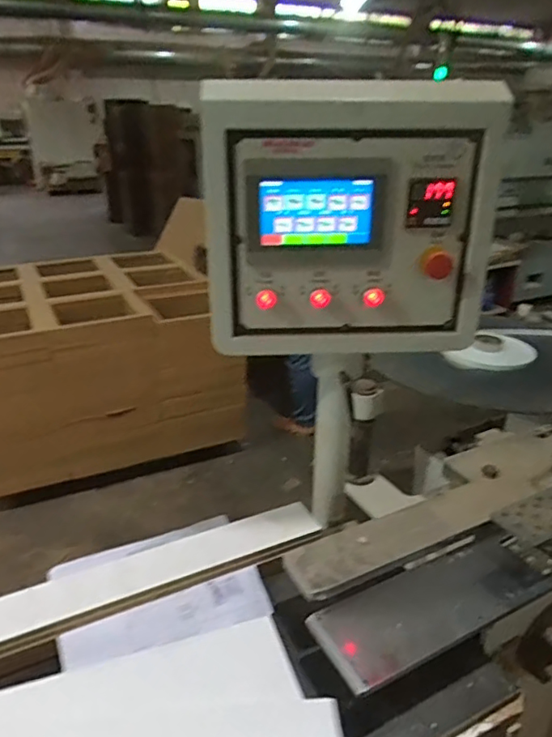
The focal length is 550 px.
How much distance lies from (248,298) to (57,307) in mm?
1623

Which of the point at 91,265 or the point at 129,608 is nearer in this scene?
the point at 129,608

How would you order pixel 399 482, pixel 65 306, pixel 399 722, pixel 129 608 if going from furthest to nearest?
pixel 399 482 → pixel 65 306 → pixel 129 608 → pixel 399 722

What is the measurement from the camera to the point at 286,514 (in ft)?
3.034

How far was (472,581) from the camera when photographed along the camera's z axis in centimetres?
83.8

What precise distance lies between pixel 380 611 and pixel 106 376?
1.651 m

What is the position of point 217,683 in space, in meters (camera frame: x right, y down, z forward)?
(-0.074, 0.398, 0.691)

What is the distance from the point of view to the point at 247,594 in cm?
83.5

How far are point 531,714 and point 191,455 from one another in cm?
174.0

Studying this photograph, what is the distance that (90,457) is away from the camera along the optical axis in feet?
7.853

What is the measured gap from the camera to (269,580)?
33.67 inches

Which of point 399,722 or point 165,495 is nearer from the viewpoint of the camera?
point 399,722

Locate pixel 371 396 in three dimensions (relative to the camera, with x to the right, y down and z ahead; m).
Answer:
(0.242, 0.071, 1.393)

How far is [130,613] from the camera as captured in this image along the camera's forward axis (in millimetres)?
773

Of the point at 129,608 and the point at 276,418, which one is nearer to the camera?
the point at 129,608

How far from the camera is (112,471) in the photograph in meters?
2.424

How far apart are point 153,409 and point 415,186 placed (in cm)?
185.0

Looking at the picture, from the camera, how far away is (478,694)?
2.320ft

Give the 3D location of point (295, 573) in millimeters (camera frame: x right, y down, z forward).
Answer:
(29, 298, 794)

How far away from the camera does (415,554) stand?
2.746 feet

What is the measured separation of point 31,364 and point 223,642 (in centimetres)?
177.4

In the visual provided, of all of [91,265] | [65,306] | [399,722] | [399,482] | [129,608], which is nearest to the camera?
[399,722]

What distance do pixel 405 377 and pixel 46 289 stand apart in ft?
5.579
